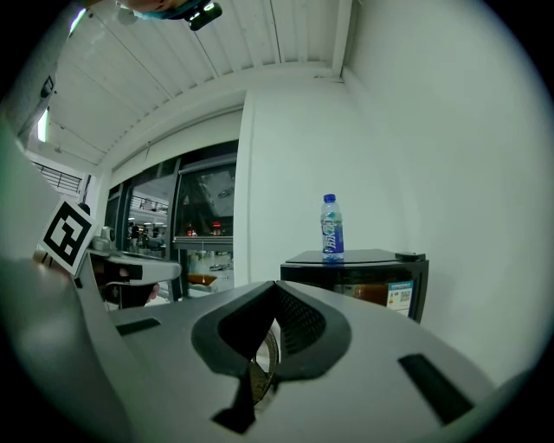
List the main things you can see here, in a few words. Gripper, bottle, black cabinet or fridge, windows, square black-and-white marker
The spot at pixel (346,301) and the fridge located at (373,282): distance, in cm? 27.8 centimetres
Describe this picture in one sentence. A wide-angle view over a gripper's jaws shows a room with pale walls, dark-framed windows and a plastic bottle standing on a small black cabinet or fridge.
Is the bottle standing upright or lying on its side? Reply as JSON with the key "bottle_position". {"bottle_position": "upright"}
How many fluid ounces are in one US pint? 16 fluid ounces
